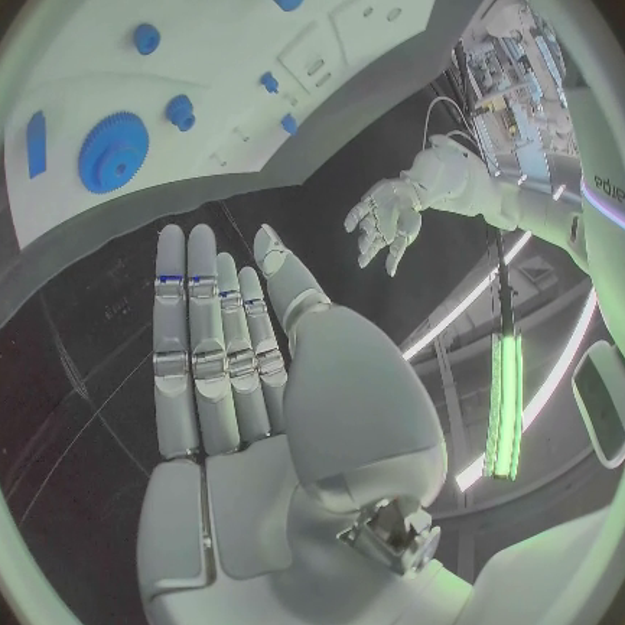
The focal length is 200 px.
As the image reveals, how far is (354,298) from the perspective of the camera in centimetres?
114.1

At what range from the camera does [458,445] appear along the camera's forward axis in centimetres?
164.0

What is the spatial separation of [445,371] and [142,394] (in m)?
3.062

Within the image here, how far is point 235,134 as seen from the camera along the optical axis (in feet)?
0.687

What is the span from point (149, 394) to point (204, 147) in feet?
2.146

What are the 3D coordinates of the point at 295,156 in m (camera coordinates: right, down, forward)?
(-0.043, -0.323, 0.442)

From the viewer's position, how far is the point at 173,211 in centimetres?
24.3

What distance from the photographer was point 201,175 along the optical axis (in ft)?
0.746

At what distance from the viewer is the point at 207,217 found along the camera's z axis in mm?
702

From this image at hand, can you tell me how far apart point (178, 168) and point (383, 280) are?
1.118 m

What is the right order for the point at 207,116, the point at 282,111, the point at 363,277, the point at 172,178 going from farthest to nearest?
1. the point at 363,277
2. the point at 282,111
3. the point at 172,178
4. the point at 207,116

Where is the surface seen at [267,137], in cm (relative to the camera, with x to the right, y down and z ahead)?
(-7.4, -23.7, 27.5)

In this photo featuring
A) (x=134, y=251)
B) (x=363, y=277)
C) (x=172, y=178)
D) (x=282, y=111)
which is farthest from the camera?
(x=363, y=277)

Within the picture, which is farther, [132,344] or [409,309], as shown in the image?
[409,309]

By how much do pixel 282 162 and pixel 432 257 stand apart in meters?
1.116

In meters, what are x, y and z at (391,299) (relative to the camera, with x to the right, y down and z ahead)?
(0.499, -0.067, 1.170)

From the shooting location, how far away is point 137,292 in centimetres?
49.2

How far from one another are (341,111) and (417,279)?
1.030 metres

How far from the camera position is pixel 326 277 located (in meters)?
1.091

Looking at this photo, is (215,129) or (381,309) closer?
(215,129)

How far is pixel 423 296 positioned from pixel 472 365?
2.165m

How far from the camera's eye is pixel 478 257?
1198mm

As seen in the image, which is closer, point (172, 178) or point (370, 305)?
point (172, 178)
